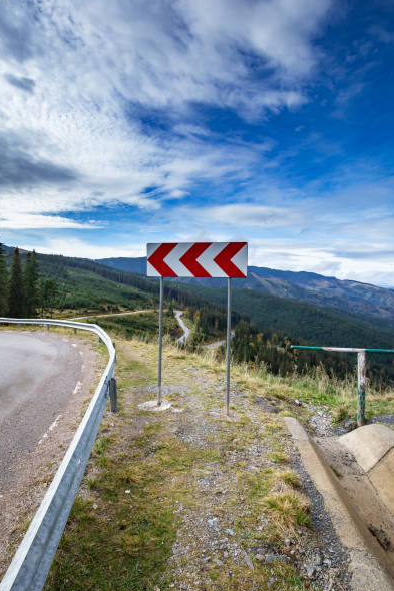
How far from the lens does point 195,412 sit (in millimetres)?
5588

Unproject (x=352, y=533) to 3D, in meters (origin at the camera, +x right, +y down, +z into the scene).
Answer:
(1.42, 2.18, 2.69)

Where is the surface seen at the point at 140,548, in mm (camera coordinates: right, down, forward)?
(-482, 2174, 2535)

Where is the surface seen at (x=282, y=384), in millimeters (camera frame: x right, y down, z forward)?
(2456, 2574, 8551)

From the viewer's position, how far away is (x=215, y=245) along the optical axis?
5.65 m

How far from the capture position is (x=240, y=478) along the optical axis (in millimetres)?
3562

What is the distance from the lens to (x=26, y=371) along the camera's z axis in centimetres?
833

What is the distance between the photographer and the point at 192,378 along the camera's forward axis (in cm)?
798

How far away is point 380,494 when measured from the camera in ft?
12.1

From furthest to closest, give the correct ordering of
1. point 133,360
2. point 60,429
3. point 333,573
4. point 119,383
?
point 133,360, point 119,383, point 60,429, point 333,573

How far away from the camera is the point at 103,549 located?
2.51 m

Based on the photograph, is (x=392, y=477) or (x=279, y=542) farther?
(x=392, y=477)

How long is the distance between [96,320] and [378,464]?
57.1m

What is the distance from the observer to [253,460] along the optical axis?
157 inches

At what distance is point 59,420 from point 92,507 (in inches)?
99.3

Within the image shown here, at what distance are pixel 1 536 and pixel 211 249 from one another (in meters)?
4.71

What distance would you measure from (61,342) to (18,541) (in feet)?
38.5

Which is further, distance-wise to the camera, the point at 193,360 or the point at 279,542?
the point at 193,360

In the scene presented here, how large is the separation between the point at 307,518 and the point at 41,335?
15721 mm

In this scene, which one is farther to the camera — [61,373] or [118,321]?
[118,321]

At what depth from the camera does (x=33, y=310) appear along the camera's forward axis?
46030 millimetres

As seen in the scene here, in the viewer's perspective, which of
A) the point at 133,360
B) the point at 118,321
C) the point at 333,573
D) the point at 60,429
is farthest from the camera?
the point at 118,321

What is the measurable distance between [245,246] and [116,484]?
13.4 feet
